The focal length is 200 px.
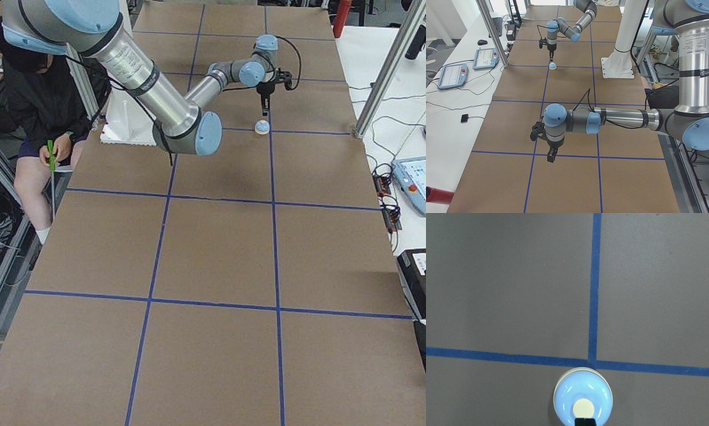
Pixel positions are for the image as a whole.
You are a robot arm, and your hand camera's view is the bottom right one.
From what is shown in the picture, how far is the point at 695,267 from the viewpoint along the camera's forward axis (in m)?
0.240

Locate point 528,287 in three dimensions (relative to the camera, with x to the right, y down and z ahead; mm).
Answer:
(-47, -37, 243)

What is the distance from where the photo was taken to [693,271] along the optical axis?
0.240 metres

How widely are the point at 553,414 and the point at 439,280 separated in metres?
0.209

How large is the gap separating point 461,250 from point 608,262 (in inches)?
7.06

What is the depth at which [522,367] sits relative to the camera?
0.772 feet

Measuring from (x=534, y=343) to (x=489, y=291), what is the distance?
83 millimetres

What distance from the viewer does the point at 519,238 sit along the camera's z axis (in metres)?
0.249

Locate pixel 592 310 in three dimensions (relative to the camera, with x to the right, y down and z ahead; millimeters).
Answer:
(29, -10, 239)

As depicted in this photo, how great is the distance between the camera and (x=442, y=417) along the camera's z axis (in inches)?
9.16

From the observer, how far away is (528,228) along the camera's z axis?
250mm

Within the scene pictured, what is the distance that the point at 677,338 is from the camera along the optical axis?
23.4 centimetres

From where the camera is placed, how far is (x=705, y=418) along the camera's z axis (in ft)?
0.742

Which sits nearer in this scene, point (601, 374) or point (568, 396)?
point (568, 396)

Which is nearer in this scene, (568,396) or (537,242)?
(568,396)

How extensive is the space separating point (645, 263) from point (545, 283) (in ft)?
0.395

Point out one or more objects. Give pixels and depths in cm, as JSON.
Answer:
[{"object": "cream button", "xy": [582, 407], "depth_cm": 18.7}]
